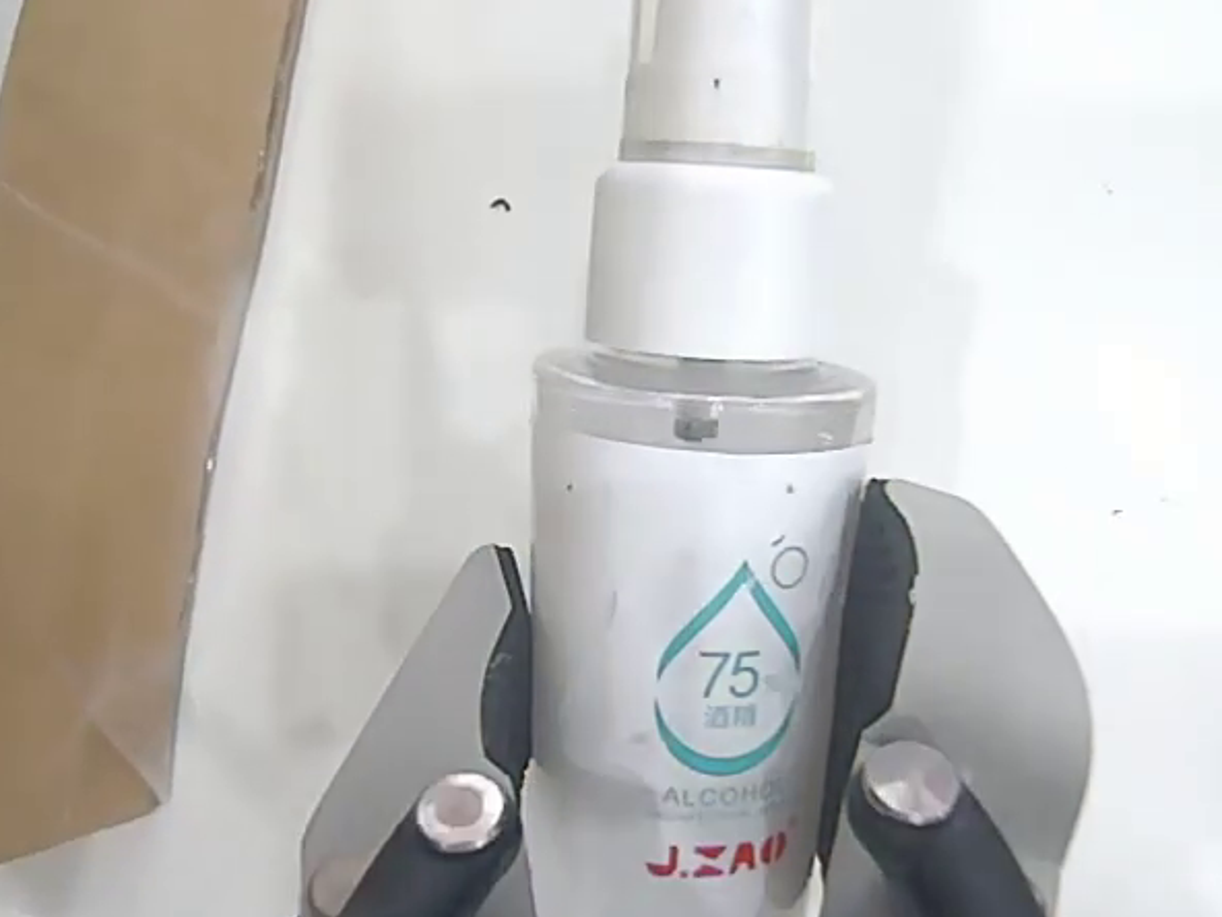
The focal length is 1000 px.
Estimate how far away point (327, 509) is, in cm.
21.2
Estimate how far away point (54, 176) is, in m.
0.162
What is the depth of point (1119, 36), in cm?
18.1
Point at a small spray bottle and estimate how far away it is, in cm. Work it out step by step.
Pixel: (702, 453)
Opposite edges: (533, 472), (859, 490)
Apparent size = √((859 − 533)² + (490 − 472)²) = 326 px
Actual size ≈ 3.6 cm
Distance = focal length × actual size ÷ apparent size = 1000 × 3.6 ÷ 326 = 11.0 cm
